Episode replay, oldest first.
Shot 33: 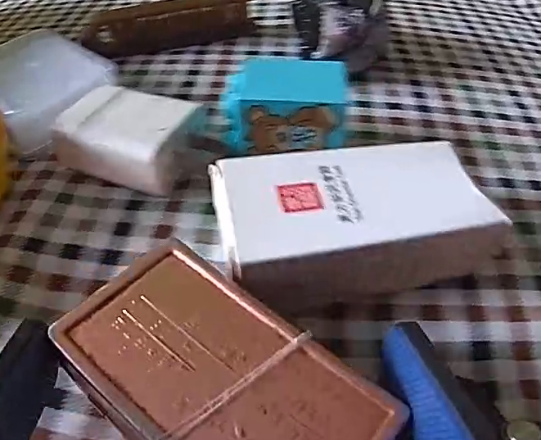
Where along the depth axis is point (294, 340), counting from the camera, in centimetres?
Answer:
Approx. 10.9 cm.
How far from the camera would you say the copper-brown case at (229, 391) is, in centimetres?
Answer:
Approx. 9.9 cm.
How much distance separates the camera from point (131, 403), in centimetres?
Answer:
Approx. 9.5 cm.
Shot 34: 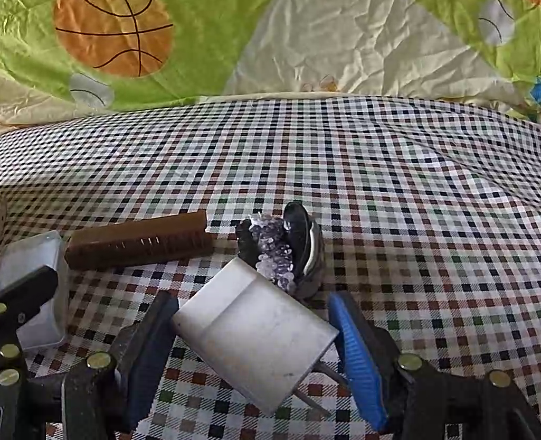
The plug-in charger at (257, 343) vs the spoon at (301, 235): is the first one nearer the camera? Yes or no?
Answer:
Yes.
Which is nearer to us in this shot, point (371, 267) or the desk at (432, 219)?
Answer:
Point (371, 267).
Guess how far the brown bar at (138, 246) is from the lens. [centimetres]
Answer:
Approx. 18.5 cm.
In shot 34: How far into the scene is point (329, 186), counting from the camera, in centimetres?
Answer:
Approx. 25.4 cm.
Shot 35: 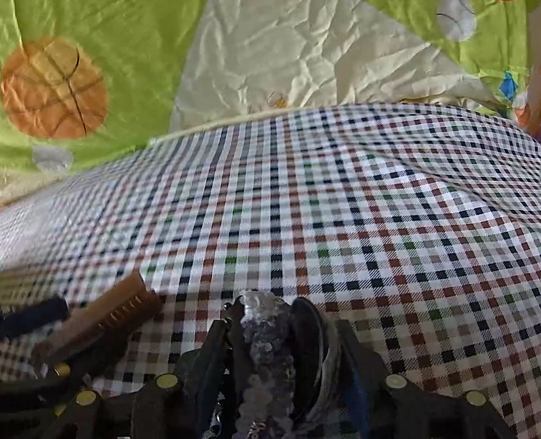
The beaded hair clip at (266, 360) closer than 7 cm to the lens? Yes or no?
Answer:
No.
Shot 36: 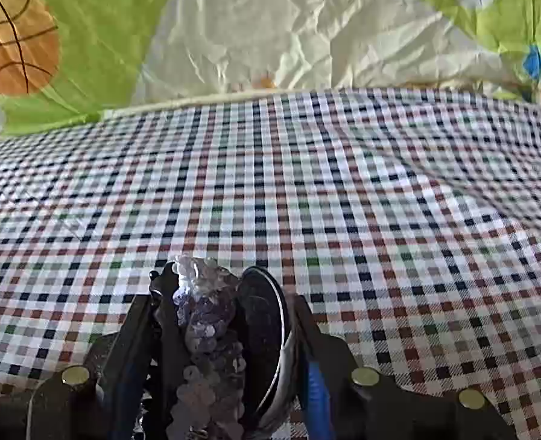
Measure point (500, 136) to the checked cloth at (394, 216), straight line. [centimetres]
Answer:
Approx. 16.6 cm.
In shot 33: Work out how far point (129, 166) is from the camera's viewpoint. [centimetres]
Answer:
Approx. 16.5 cm.
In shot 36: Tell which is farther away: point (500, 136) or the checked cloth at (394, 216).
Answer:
Point (500, 136).
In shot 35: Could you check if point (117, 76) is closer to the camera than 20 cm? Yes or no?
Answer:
No.
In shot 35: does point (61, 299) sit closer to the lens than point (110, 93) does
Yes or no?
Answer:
Yes.
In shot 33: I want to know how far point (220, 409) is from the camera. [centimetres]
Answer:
Approx. 9.6 cm.
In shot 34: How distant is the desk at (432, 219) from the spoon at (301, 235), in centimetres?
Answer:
Approx. 12.3 cm.
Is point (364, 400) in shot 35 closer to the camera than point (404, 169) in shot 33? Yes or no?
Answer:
Yes.
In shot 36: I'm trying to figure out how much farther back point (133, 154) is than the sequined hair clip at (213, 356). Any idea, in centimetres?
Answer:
Approx. 19.2 cm.
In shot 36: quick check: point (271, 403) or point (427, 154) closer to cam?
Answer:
Point (271, 403).
